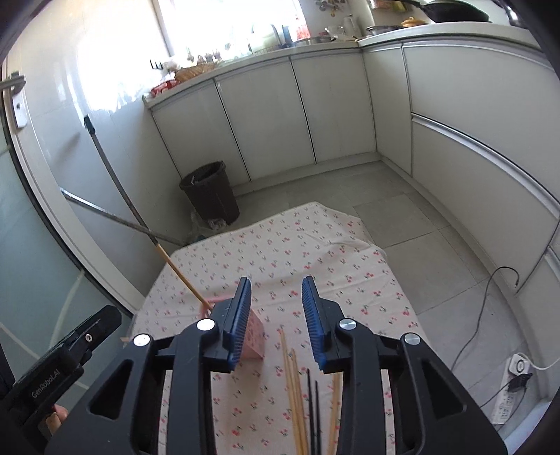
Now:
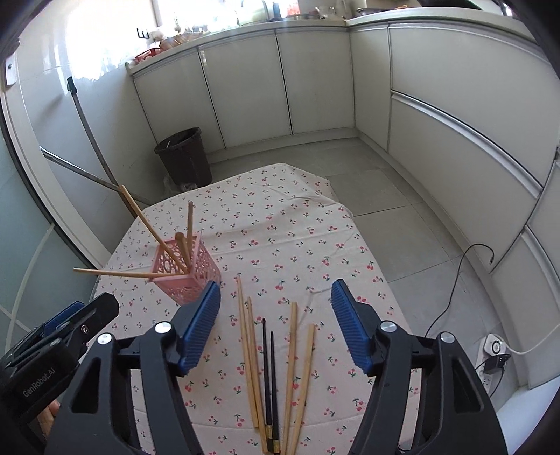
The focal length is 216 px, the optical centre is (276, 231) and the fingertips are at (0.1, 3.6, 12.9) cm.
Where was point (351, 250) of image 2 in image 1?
[388, 297]
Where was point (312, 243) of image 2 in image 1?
[351, 292]
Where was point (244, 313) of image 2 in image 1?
[289, 364]
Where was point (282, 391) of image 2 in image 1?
[325, 432]
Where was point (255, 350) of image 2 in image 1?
[301, 397]
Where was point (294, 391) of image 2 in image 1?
[336, 431]
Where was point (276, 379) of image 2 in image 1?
[320, 422]
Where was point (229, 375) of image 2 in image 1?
[276, 420]
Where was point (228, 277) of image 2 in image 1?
[271, 329]
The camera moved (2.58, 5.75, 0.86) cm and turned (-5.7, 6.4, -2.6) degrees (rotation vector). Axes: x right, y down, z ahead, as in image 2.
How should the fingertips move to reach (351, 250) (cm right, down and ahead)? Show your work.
In image 1: (388, 297)
Lens distortion: too large to triangulate
Depth ≈ 35.8 cm
Right of the camera ≈ 13.0 cm
Down from the camera ≈ 3.3 cm
Offset = (right, down, depth) − fingertips = (13.0, 3.3, 35.8) − (0.1, 3.6, 12.9) = (12.9, -0.3, 22.9) cm
Between the fingers? no
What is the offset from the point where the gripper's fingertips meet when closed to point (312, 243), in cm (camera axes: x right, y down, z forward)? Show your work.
In image 1: (351, 292)
Lens distortion: too large to triangulate
Depth ≈ 38.4 cm
Right of the camera = (x − centre x) × depth / focal length = (312 − 276) × 38.4 / 216 = 6.4 cm
Down from the camera = (y − centre y) × depth / focal length = (243 − 231) × 38.4 / 216 = 2.1 cm
Offset = (right, down, depth) − fingertips = (6.4, 2.1, 38.4) − (0.1, 3.6, 12.9) = (6.3, -1.5, 25.5) cm
Between the fingers? no
